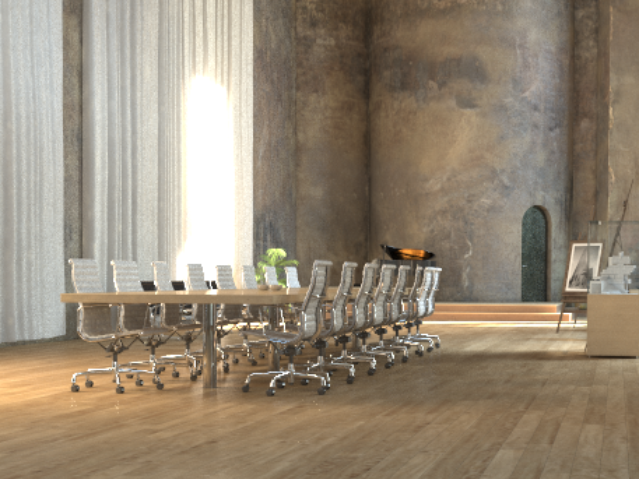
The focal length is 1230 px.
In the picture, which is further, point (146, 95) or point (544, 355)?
point (146, 95)

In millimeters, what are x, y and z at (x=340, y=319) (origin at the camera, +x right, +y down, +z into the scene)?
(182, 686, 10593)

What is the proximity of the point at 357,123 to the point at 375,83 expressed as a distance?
3.52ft

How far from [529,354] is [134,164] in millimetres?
7800

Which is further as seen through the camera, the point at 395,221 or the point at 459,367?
the point at 395,221

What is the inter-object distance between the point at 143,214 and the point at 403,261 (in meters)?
8.65

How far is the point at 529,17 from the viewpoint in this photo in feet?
93.7

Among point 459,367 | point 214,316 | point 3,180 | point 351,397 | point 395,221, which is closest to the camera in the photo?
point 351,397

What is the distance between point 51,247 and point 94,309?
7.18 metres

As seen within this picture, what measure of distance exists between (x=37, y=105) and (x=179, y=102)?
17.2 ft

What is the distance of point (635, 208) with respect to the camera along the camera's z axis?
21.1 meters

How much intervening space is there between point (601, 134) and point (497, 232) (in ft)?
12.0

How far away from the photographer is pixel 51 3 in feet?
55.5

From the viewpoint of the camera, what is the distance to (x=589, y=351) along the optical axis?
13.5 m

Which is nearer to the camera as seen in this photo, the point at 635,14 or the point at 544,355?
the point at 544,355

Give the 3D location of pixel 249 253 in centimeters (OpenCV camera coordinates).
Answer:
(-139, 30, 2530)

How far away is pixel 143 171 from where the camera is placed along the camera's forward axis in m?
19.9

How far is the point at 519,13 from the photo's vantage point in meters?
28.5

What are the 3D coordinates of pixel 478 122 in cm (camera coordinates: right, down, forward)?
(366, -270, 2829)

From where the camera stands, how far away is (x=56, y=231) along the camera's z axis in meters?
16.9

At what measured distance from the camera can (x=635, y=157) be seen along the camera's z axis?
831 inches

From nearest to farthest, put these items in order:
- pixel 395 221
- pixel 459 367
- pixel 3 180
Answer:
pixel 459 367 → pixel 3 180 → pixel 395 221

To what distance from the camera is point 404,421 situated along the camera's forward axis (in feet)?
24.9
